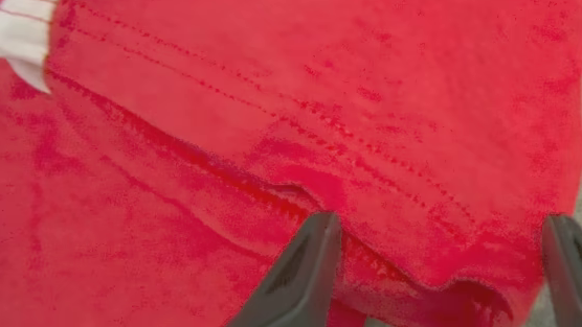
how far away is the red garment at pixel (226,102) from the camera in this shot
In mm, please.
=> 114
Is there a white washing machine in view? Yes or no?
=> No
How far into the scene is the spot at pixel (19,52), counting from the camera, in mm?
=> 140
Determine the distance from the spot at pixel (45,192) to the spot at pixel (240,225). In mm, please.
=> 52
